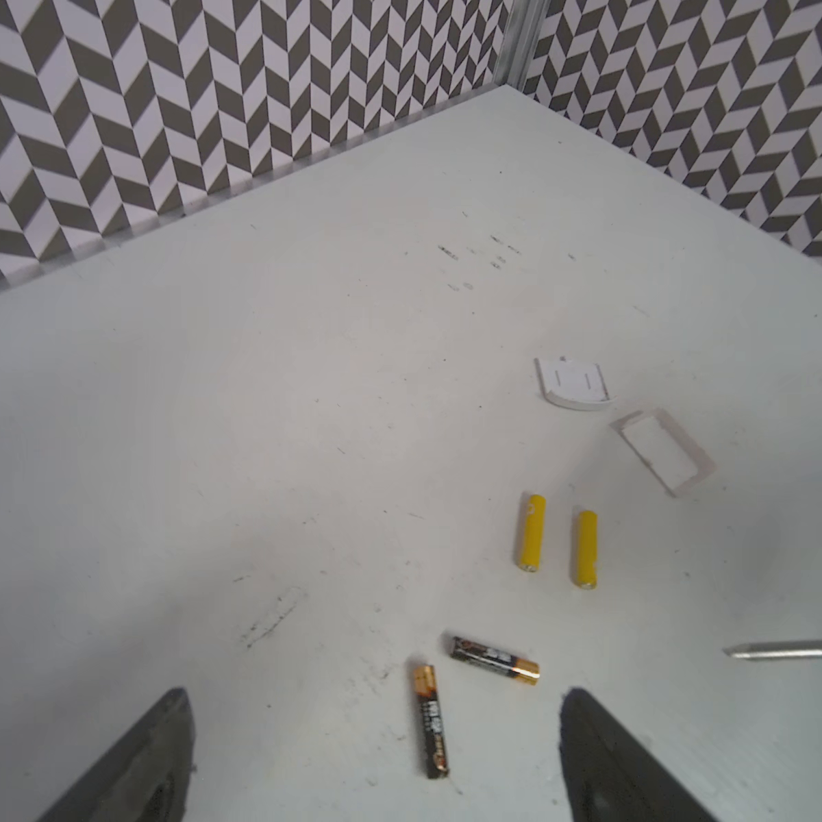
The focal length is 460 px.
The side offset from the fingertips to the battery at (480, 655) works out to 6 centimetres to the right.
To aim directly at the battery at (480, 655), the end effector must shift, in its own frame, down.
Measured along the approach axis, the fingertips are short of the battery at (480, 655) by 10 centimetres.
